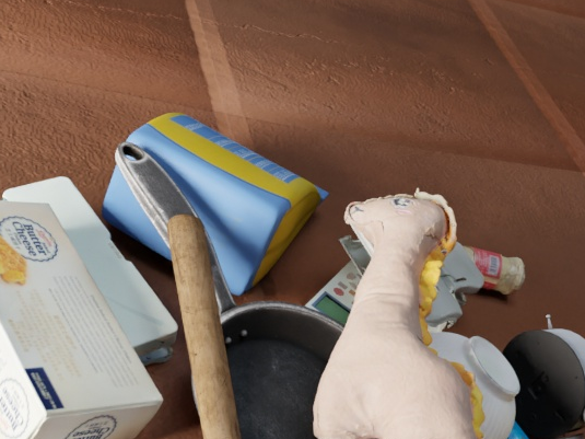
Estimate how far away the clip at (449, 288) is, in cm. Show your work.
Opposite edges: (345, 236), (454, 323)
Physical size ≈ 12.9 cm
Size in pixels = √((454 - 345)² + (323 - 236)²) = 139 px
Focal length ≈ 1000 px
Depth = focal length × physical size / size in pixels = 1000 × 12.9 / 139 = 92.8 cm
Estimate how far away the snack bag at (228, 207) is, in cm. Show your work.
Opposite edges: (125, 138), (299, 231)
Physical size ≈ 18.6 cm
Size in pixels = √((299 - 125)² + (231 - 138)²) = 197 px
Depth = focal length × physical size / size in pixels = 1000 × 18.6 / 197 = 94.4 cm
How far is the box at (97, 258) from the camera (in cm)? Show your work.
Opposite edges: (24, 184), (170, 355)
Physical size ≈ 18.7 cm
Size in pixels = √((170 - 24)² + (355 - 184)²) = 225 px
Depth = focal length × physical size / size in pixels = 1000 × 18.7 / 225 = 83.1 cm
